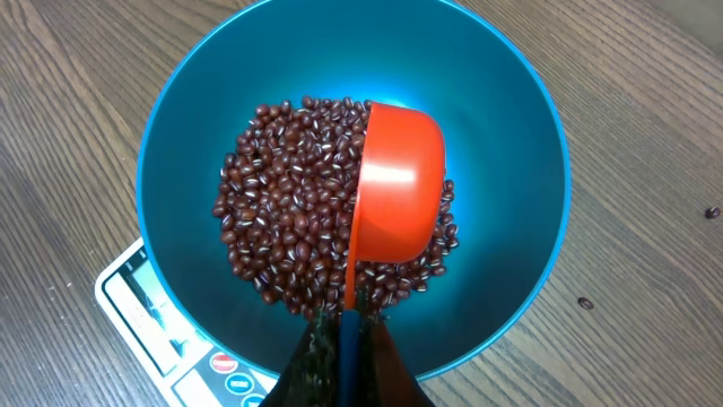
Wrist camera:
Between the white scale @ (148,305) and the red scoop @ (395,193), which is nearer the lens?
red scoop
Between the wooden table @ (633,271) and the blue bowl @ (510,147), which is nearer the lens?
blue bowl
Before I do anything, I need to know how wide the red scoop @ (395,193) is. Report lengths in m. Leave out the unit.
0.029
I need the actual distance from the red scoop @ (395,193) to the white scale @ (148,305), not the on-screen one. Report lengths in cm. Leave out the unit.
17.5
